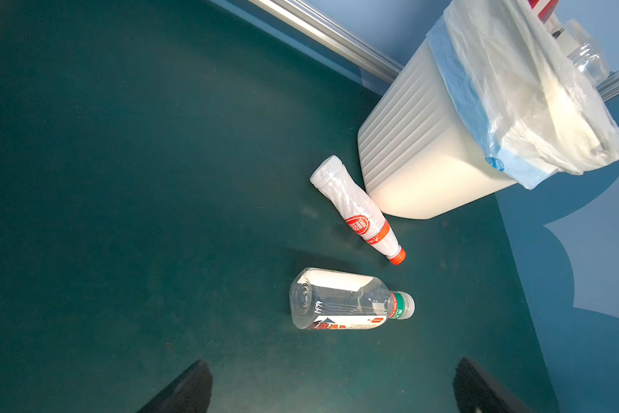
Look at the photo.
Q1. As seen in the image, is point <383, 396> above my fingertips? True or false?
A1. false

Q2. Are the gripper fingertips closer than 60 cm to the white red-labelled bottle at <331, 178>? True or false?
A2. true

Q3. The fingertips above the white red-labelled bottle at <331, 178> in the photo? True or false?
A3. false

